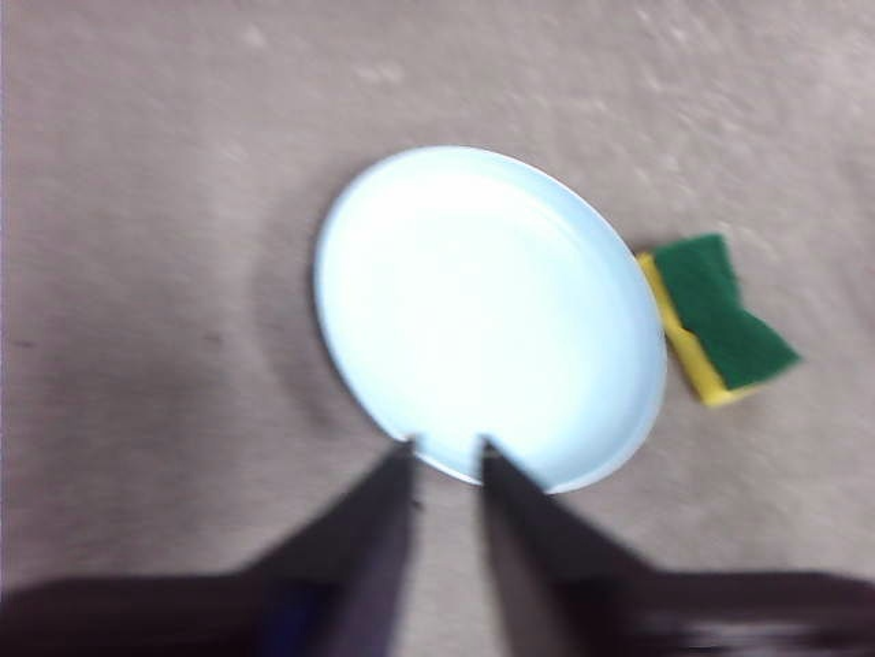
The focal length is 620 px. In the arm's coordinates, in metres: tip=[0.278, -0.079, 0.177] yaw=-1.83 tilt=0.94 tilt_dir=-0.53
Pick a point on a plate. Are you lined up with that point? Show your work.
Plate: pixel (486, 307)
Where the gripper would land if lowered vertically: (310, 592)
Gap right in the picture ≈ 0.079 m
Gap up in the picture ≈ 0.151 m
Picture right, in the arm's axes = (cos(yaw), sin(yaw)) = (cos(-1.83), sin(-1.83)) = (-0.256, -0.967)
Picture up, in the arm's axes = (-sin(yaw), cos(yaw)) = (0.967, -0.256)
Move = gap right × picture right + gap up × picture up = 0.079 × (-0.256, -0.967) + 0.151 × (0.967, -0.256) = (0.126, -0.115) m
New position = tip + move = (0.278, -0.079) + (0.126, -0.115) = (0.404, -0.194) m
Length of the move = √(0.126² + (-0.115)²) = 0.171 m
Lined up (within 0.02 m)? 0.171 ≥ 0.02, so no
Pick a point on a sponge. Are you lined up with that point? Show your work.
Sponge: pixel (722, 318)
Where the gripper would land if lowered vertically: (310, 592)
Gap right in the picture ≈ 0.227 m
Gap up in the picture ≈ 0.162 m
Picture right, in the arm's axes = (cos(yaw), sin(yaw)) = (cos(-1.83), sin(-1.83)) = (-0.256, -0.967)
Picture up, in the arm's axes = (-sin(yaw), cos(yaw)) = (0.967, -0.256)
Move = gap right × picture right + gap up × picture up = 0.227 × (-0.256, -0.967) + 0.162 × (0.967, -0.256) = (0.099, -0.261) m
New position = tip + move = (0.278, -0.079) + (0.099, -0.261) = (0.377, -0.340) m
Length of the move = √(0.099² + (-0.261)²) = 0.279 m
Lined up (within 0.02 m)? 0.279 ≥ 0.02, so no
